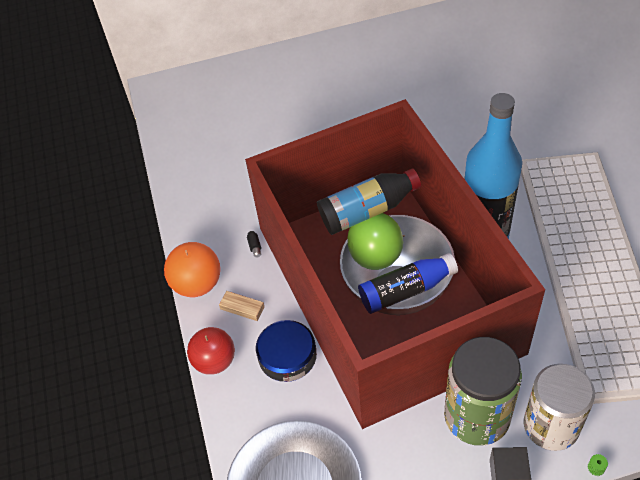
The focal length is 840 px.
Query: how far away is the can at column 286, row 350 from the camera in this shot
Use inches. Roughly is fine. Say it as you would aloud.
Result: forty-seven inches
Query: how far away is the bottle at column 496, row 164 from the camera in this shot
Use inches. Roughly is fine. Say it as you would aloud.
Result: forty-four inches
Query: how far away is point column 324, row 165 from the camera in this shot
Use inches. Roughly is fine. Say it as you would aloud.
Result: fifty-one inches
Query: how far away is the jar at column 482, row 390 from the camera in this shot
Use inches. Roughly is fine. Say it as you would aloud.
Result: forty inches
